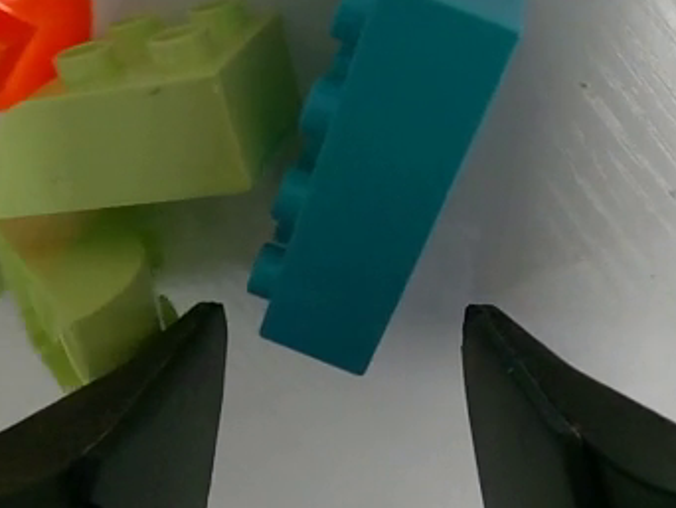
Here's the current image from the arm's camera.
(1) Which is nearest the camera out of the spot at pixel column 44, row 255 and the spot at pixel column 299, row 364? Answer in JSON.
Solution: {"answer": "spot at pixel column 44, row 255"}
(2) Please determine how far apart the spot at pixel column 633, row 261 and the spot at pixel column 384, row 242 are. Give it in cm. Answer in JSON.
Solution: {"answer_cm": 6}
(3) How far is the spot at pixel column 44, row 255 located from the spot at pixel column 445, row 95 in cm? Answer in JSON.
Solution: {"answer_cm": 7}
